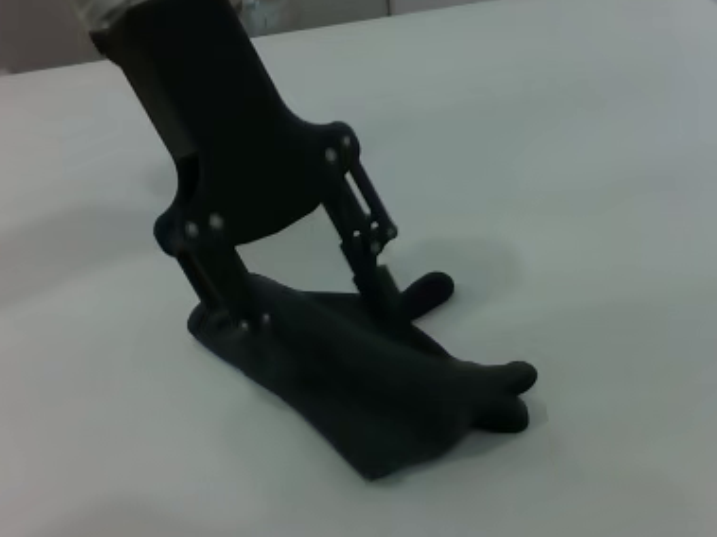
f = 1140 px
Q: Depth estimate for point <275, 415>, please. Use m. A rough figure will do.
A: 0.47 m.
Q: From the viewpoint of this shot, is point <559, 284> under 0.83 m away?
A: Yes.
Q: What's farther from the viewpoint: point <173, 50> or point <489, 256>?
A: Point <489, 256>.
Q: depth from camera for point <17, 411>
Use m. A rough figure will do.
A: 0.48 m.
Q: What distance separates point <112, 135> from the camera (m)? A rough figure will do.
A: 0.66 m.
